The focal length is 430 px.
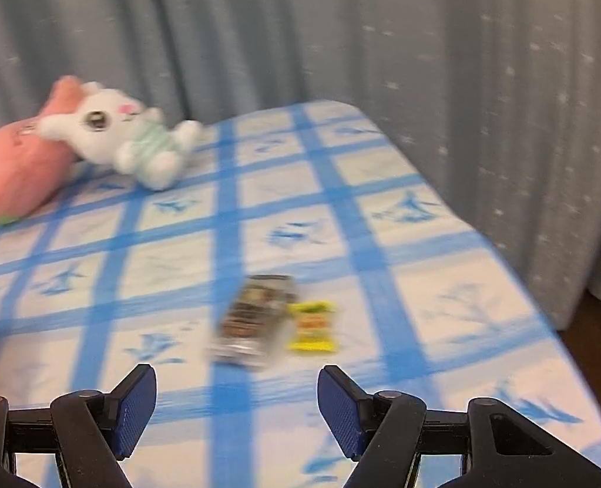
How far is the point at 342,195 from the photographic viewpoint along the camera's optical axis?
45.6cm

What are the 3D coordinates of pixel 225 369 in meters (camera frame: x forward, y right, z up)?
(0.294, -0.051, -0.087)

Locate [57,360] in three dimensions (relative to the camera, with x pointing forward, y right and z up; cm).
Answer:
(31.5, -20.0, -9.7)

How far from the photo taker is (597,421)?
0.685ft

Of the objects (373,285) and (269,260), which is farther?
(269,260)

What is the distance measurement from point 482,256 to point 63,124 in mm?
478

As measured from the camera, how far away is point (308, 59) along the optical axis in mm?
757

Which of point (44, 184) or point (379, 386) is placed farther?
point (44, 184)

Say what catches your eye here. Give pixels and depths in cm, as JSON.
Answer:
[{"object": "yellow candy", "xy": [315, 328], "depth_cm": 30.4}, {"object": "dark packet", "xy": [253, 318], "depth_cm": 30.4}]

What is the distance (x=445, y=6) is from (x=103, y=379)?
0.799 metres

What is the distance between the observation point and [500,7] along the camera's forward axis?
763mm

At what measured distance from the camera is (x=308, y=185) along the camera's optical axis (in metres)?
0.485

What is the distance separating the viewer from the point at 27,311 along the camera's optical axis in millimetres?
371

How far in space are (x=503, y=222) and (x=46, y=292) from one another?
1053 millimetres

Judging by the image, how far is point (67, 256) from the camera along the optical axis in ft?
1.454

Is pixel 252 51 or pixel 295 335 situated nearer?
pixel 295 335

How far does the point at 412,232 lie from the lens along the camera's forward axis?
38.9cm

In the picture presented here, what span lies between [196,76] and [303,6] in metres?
0.230
